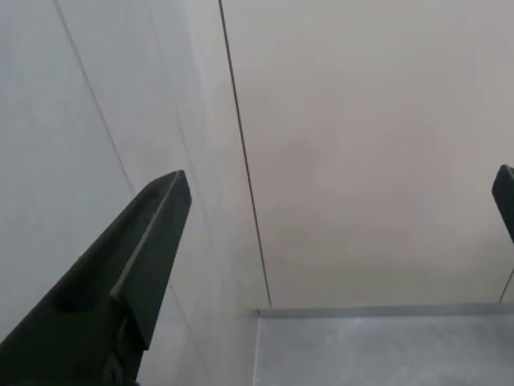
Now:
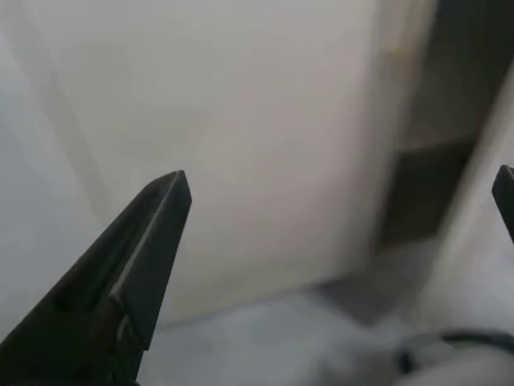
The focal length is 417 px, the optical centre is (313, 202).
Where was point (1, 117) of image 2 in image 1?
[181, 56]
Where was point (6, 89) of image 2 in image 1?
[191, 28]
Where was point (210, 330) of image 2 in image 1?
[313, 333]
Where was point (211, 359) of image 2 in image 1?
[309, 363]
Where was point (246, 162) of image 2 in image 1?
[389, 144]
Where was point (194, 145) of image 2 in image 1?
[341, 115]
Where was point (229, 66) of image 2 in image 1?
[394, 31]
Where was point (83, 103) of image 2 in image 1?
[250, 52]
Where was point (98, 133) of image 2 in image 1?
[256, 86]
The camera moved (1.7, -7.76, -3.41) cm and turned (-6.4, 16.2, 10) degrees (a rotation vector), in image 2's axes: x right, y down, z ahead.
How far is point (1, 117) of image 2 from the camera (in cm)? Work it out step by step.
Same point in image 1: (181, 56)
Lens distortion: small
With the camera's turn undone = (181, 56) rotated by (6.4, -16.2, -10) degrees = (-12, 15)
Parallax in y = 15 - 117 = -102 px
Pixels from centre = 15 - 202 = -187 px
Depth = (focal length * move down - pixels from centre * move ahead) / parallax = (417 * (-7.76) - (-187) * (-3.41)) / (-102) = (-3235.92 - 637.67) / (-102) = -3873.59 / (-102) = 38.0 cm
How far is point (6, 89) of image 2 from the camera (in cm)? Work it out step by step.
Same point in image 1: (191, 28)
Lens distortion: small
With the camera's turn undone = (191, 28) rotated by (6.4, -16.2, -10) degrees = (-6, -21)
Parallax in y = -21 - 89 = -110 px
Pixels from centre = -21 - 202 = -223 px
Depth = (focal length * move down - pixels from centre * move ahead) / parallax = (417 * (-7.76) - (-223) * (-3.41)) / (-110) = (-3235.92 - 760.43) / (-110) = -3996.35 / (-110) = 36.3 cm
